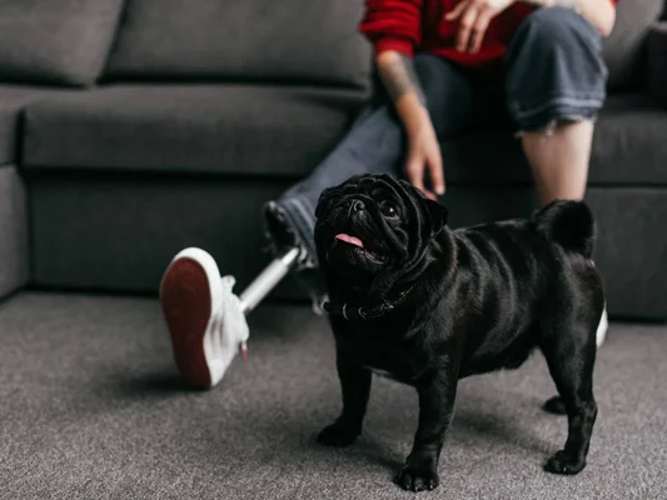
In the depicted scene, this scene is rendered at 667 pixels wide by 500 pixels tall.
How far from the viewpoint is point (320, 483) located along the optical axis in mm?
1128

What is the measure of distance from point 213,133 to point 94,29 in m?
0.70

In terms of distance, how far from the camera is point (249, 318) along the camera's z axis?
1.77 m

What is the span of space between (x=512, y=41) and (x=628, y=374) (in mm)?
601

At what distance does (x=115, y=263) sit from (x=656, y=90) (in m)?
1.18

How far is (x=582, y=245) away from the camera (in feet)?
3.95

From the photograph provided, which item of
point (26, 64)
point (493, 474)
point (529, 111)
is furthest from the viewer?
point (26, 64)

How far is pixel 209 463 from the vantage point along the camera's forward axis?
1.18m

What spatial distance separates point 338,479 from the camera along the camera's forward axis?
1140 millimetres

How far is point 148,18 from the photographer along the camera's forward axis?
7.36ft

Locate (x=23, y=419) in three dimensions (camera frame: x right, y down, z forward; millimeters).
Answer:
(-458, 250, 1310)

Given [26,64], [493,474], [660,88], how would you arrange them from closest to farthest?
[493,474]
[660,88]
[26,64]

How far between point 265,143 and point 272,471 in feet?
2.49

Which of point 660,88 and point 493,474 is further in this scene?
point 660,88

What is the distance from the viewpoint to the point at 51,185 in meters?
1.88

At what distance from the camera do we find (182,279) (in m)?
1.32

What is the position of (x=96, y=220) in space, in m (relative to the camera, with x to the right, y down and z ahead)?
(-0.50, -0.06, 1.86)

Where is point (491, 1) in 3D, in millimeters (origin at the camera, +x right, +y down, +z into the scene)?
(254, -400, 1421)

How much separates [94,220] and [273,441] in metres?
0.81

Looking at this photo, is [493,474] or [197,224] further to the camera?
[197,224]

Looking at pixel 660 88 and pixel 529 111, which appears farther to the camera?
pixel 660 88

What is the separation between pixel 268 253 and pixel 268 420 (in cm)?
54

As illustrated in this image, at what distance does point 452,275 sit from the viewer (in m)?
1.11
